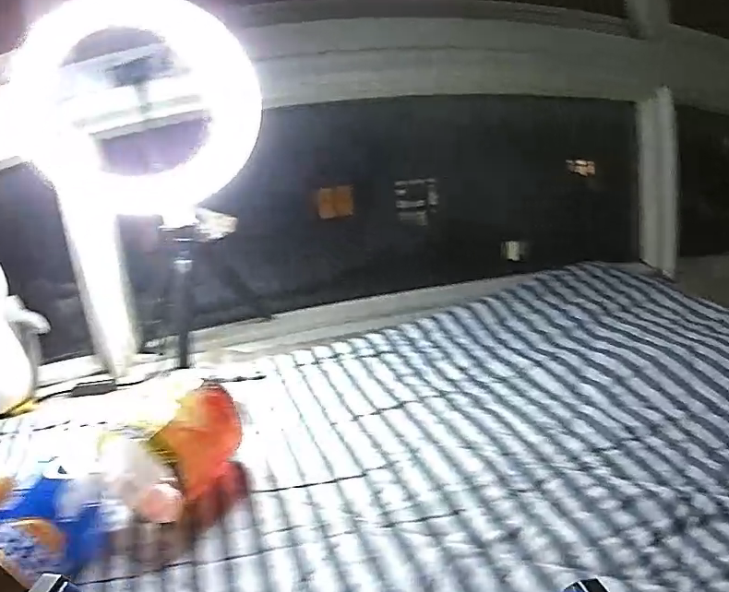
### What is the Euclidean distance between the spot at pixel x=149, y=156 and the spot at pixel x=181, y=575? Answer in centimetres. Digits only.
53.2

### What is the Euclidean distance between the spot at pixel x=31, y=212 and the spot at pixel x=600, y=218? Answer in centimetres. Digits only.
90.6

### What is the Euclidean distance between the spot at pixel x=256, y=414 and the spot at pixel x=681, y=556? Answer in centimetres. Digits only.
39.4

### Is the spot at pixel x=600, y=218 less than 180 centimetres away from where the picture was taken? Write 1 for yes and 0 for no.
1

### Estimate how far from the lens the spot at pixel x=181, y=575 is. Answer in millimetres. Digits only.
318

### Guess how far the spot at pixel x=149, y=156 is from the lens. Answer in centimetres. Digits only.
67.6

